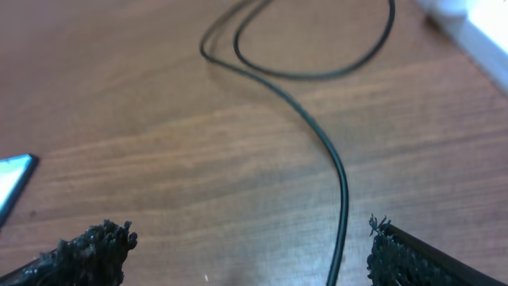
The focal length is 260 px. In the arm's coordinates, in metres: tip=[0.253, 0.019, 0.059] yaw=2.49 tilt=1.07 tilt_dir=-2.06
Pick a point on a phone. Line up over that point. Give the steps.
Phone: pixel (17, 166)
Spot straight below the gripper: (285, 269)
Offset right in the image ≈ -0.290 m
Offset up in the image ≈ 0.112 m
Image right, in the arm's axes = (cos(yaw), sin(yaw)) = (cos(2.49), sin(2.49)) = (-0.795, 0.606)
Image up, in the arm's axes = (-sin(yaw), cos(yaw)) = (-0.606, -0.795)
Move = offset right · image right + offset up · image up = -0.290 · (-0.795, 0.606) + 0.112 · (-0.606, -0.795) = (0.163, -0.265) m
Goal = tip + move = (0.253, 0.019) + (0.163, -0.265) = (0.416, -0.246) m
Length of the move = √(0.163² + (-0.265)²) = 0.311 m
Lined up before the move (within 0.02 m)? 0.311 ≥ 0.02, so no
